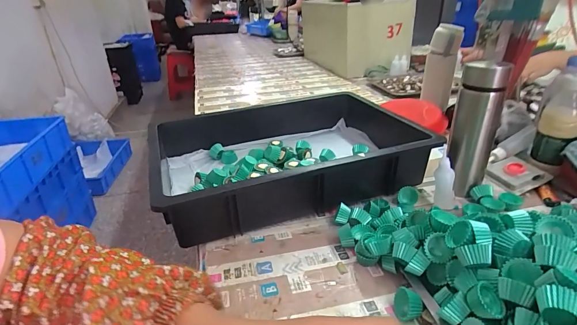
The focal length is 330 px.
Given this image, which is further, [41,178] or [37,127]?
[37,127]

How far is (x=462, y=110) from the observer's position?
505 millimetres

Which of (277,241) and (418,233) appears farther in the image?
(277,241)

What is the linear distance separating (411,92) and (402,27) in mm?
436

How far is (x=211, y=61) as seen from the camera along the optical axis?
79.21 inches

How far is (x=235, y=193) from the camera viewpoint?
41.9 centimetres

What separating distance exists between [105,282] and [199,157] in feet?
1.443

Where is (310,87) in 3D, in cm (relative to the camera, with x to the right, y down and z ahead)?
(8.6, -30.1, 132.4)

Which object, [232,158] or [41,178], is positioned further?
[41,178]

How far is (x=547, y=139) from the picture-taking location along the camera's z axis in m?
0.574

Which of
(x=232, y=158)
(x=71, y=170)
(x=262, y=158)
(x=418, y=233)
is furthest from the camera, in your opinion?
(x=71, y=170)

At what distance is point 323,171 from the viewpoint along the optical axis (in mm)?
452

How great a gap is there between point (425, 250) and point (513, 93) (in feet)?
1.714

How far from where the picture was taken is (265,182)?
42.5cm

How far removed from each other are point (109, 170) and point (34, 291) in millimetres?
2394

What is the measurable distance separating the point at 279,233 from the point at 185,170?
27.0cm

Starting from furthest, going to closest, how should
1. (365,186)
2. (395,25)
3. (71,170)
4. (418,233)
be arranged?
(71,170), (395,25), (365,186), (418,233)

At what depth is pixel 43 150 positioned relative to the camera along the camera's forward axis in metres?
1.454

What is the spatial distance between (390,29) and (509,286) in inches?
51.95

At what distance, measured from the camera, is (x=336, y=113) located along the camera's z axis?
0.757 meters

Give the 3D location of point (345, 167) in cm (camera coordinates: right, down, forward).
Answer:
(8.1, 0.8, 46.5)

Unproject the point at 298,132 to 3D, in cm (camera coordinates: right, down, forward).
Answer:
(2.2, -6.8, 75.7)

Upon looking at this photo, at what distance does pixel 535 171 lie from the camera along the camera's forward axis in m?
0.567
